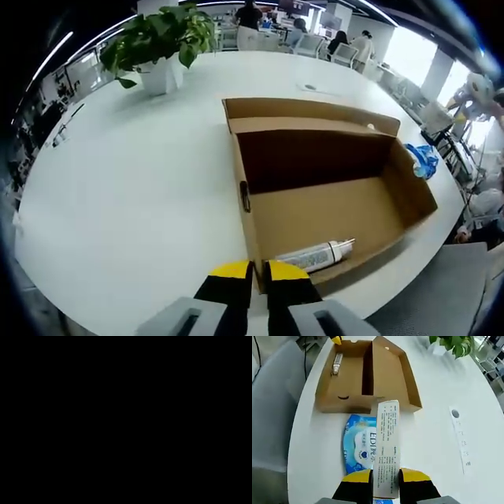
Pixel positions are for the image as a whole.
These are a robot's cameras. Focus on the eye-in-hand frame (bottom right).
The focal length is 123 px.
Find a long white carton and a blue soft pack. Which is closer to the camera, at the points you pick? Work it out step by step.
Long white carton: at (387, 447), depth ≈ 12.5 cm
Blue soft pack: at (360, 443), depth ≈ 28.3 cm
Comparison: 12.5 < 28.3
Closer to the camera: long white carton
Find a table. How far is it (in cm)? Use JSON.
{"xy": [454, 453], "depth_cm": 36.6}
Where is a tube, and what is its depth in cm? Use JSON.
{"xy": [337, 364], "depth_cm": 40.9}
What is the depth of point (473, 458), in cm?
36.9
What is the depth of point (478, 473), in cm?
34.2
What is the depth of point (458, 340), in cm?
45.0
